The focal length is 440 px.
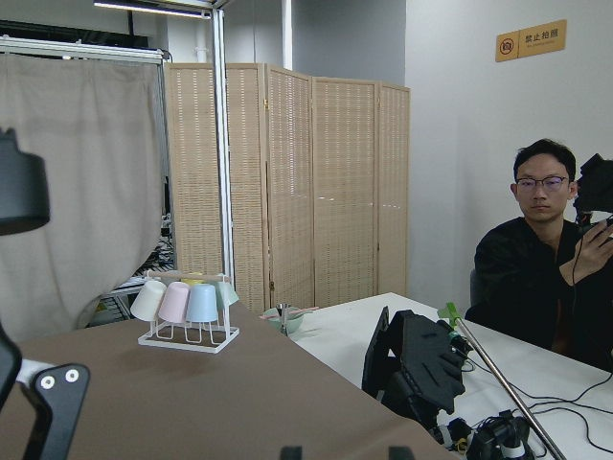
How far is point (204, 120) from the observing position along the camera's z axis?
1831 mm

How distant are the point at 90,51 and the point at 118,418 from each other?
1.409 metres

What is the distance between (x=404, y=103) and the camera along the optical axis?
8.451 feet

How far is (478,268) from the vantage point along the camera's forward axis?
1554 millimetres

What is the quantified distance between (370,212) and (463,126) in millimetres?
969

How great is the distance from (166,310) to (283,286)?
1.010m

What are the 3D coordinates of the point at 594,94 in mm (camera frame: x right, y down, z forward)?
(1428, -669, 2198)

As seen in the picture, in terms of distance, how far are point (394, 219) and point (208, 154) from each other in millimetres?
1222

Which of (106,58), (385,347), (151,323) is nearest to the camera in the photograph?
(385,347)

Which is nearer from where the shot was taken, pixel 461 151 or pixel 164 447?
pixel 164 447

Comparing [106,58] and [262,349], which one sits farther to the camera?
[106,58]

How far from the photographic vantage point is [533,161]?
1.408 meters

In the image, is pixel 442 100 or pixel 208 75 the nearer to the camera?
pixel 208 75

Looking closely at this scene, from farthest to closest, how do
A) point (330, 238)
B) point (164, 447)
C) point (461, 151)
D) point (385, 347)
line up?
point (461, 151)
point (330, 238)
point (385, 347)
point (164, 447)

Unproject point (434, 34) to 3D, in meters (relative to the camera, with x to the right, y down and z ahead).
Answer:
(0.860, -1.321, 3.004)

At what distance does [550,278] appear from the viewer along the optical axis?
1.382 meters

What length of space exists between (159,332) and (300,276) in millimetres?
1083

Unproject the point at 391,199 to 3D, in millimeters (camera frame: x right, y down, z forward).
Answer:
(484, -167, 2566)

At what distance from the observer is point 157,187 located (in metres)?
1.912

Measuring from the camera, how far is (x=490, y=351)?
1.283 m

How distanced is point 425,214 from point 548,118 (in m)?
1.051

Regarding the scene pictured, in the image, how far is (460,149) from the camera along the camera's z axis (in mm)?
2916

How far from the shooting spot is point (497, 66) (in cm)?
263.2
